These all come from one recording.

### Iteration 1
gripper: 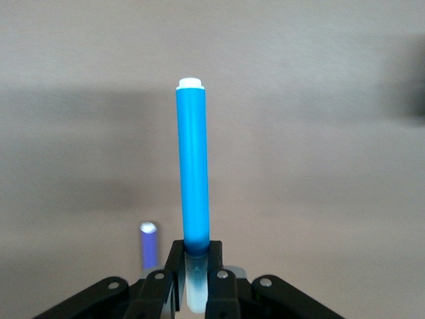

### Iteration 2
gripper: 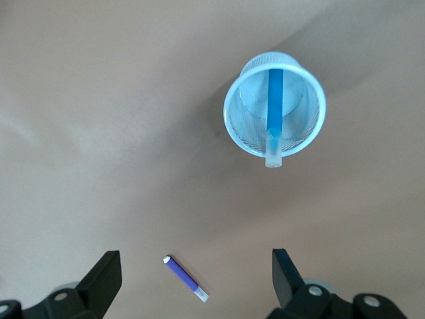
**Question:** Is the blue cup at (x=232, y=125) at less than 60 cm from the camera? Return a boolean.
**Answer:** true

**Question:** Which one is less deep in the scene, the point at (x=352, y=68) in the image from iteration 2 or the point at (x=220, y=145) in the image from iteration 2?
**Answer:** The point at (x=352, y=68) in the image from iteration 2, I think.

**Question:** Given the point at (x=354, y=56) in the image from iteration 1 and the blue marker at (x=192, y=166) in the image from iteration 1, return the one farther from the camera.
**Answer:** It's the point at (x=354, y=56) in the image from iteration 1.

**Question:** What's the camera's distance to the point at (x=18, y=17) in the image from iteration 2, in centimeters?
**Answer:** Looks like 33.7 cm.

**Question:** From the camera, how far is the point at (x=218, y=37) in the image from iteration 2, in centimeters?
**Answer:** Maybe 30.0 cm.

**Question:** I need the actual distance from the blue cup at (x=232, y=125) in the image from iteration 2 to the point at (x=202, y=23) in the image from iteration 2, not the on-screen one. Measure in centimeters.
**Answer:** About 13.6 cm apart.

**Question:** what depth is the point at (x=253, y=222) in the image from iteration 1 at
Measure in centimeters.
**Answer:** About 29.7 cm.

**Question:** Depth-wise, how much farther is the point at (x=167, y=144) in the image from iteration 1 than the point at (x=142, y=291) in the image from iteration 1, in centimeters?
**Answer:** That's about 16.1 cm.

